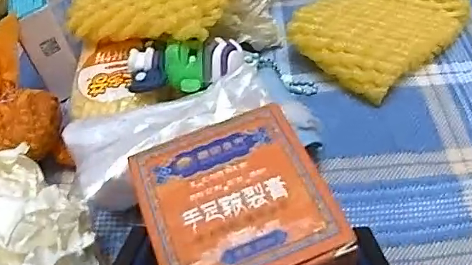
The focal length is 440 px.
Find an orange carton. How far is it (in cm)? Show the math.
Pixel: (253, 241)
Edge pixels: (157, 257), (330, 193)
Span in pixels = sqrt((330 - 157)**2 + (257 - 193)**2) = 184 px
Actual span ~ 4.4 cm
Depth = focal length * actual span / span in pixels = 440 * 4.4 / 184 = 10.5 cm
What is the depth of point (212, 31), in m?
0.180
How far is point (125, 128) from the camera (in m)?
0.143
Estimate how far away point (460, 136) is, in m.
0.161
